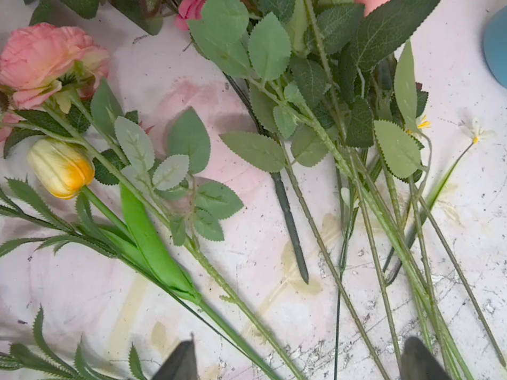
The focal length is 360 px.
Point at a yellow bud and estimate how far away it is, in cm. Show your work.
Pixel: (63, 169)
Opposite edges: (38, 140), (81, 189)
Size in pixels = sqrt((81 - 38)**2 + (189 - 140)**2) = 65 px
Real size ~ 4.3 cm
Distance from the camera = focal length * real size / size in pixels = 360 * 4.3 / 65 = 23.8 cm
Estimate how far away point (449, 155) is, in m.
0.364
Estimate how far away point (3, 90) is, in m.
0.250
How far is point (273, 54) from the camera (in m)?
0.236
